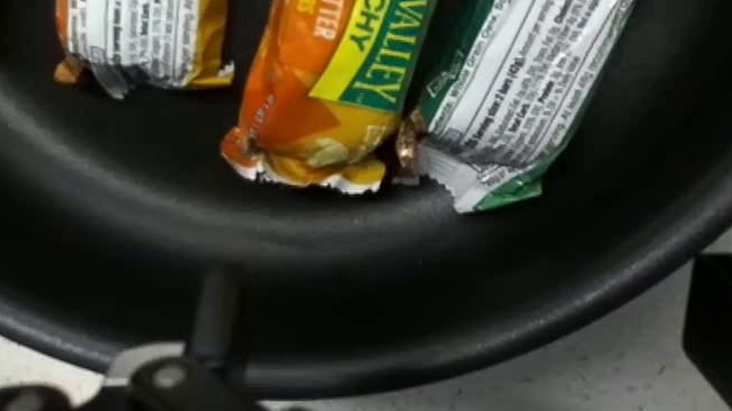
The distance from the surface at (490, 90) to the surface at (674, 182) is two inches.
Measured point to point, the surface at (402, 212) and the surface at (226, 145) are two inches apart.
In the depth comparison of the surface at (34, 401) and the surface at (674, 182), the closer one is the surface at (34, 401).
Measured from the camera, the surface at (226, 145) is nine inches away.
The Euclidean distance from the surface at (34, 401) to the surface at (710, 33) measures seven inches.
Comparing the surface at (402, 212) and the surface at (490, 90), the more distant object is the surface at (402, 212).
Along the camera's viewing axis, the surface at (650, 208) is eight inches out.
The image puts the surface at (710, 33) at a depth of nine inches.
